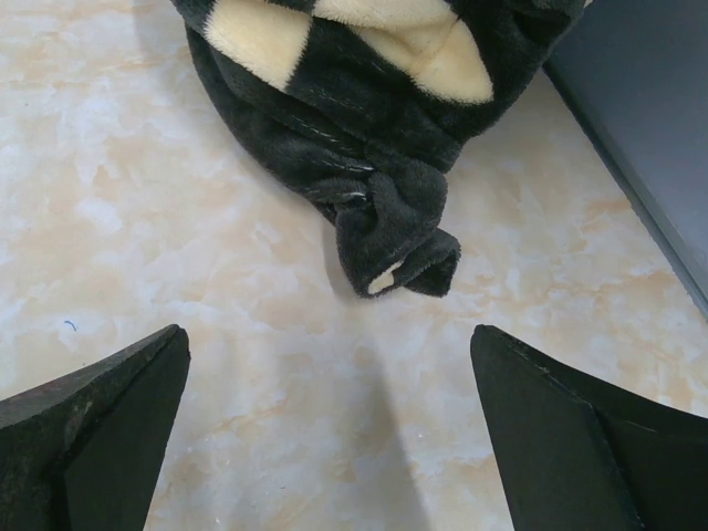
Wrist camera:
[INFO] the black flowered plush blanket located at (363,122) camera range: 206 millimeters.
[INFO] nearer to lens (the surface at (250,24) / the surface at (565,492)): The surface at (565,492).
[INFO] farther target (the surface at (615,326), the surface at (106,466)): The surface at (615,326).
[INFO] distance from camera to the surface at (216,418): 193 millimeters.
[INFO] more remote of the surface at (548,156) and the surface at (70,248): The surface at (548,156).
